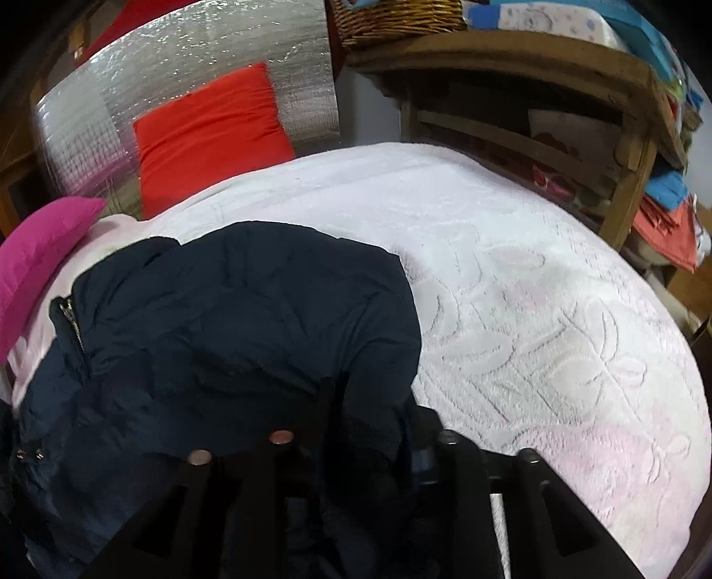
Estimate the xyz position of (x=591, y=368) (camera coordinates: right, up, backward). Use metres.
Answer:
(0.163, -0.038, -0.140)

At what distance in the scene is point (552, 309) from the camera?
17.6 centimetres

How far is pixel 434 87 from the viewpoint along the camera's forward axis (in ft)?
2.20

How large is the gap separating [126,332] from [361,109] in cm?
91.6

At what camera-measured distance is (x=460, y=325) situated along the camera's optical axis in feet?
0.58

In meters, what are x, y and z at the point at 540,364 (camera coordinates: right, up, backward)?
(0.117, -0.033, -0.149)

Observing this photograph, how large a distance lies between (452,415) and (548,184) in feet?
2.15

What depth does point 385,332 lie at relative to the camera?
0.414 feet

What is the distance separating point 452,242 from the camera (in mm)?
234

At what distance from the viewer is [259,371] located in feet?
0.41

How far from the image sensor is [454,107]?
2.089ft

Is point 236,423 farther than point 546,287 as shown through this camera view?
No

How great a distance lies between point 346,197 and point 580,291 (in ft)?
0.91

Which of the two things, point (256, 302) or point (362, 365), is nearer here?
point (362, 365)

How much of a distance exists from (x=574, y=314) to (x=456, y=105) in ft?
2.64

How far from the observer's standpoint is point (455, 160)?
38.8 centimetres

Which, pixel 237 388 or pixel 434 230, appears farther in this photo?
pixel 434 230

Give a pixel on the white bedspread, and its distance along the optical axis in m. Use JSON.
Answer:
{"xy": [556, 321], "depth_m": 0.169}
